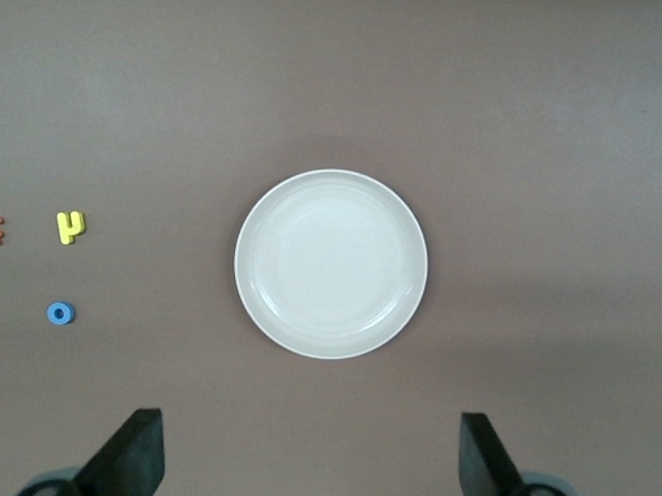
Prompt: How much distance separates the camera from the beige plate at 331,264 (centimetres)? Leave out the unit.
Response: 53.9

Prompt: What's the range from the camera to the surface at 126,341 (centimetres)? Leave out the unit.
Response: 56.4

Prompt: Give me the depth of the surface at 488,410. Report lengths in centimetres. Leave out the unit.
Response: 56.2

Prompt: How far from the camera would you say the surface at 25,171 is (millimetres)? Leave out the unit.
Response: 539

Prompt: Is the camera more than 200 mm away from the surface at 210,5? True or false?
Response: True

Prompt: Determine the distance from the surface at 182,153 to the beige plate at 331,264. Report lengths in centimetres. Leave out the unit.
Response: 19.4

